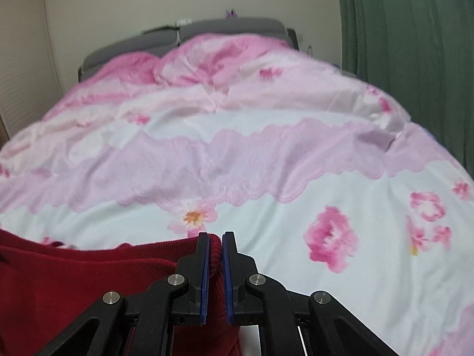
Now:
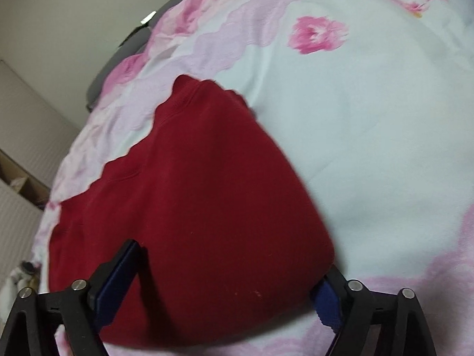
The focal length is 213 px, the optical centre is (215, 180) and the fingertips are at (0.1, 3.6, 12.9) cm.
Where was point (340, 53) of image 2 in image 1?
[338, 279]
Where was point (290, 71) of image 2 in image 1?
[294, 272]
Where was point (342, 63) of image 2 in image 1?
[331, 290]
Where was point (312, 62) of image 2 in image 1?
[313, 275]
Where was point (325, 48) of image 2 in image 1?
[329, 263]
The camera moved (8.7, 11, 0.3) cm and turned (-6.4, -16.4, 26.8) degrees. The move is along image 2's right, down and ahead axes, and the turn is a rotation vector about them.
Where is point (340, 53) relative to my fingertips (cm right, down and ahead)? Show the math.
Match in image 1: (338, 279)
Lens distortion: too large to triangulate
Depth ≈ 12.7 cm
Right of the camera ≈ 10.2 cm
Down from the camera ≈ -10.3 cm
From the fingertips = (right, down, depth) - fingertips = (10.2, -10.3, 12.7) - (0.1, 3.6, 12.9) = (10.1, -13.9, -0.2) cm
Between the fingers? no
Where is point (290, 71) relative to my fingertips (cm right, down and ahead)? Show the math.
Match in image 1: (294, 272)
Lens distortion: too large to triangulate
Depth ≈ 16.0 cm
Right of the camera ≈ 6.5 cm
Down from the camera ≈ -9.5 cm
From the fingertips = (right, down, depth) - fingertips = (6.5, -9.5, 16.0) - (0.1, 3.6, 12.9) = (6.4, -13.1, 3.1) cm
Between the fingers? no
